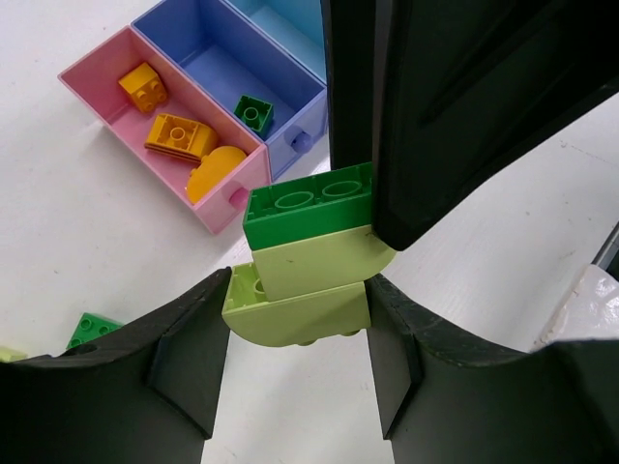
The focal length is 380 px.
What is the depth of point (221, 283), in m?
0.131
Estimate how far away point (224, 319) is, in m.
0.124
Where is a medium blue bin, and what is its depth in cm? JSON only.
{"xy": [205, 36], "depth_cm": 38.6}
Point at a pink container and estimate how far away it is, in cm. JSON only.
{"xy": [93, 76], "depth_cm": 32.2}
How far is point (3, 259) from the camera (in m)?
0.331
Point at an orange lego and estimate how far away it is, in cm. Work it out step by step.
Position in the image: (142, 84)
Opposite edges: (130, 99), (159, 77)
Size in pixels = sqrt((159 - 130)**2 + (99 - 77)**2) = 36 px
True size ~ 3.3 cm
Depth = focal length * true size / size in pixels = 380 * 3.3 / 36 = 34.8 cm
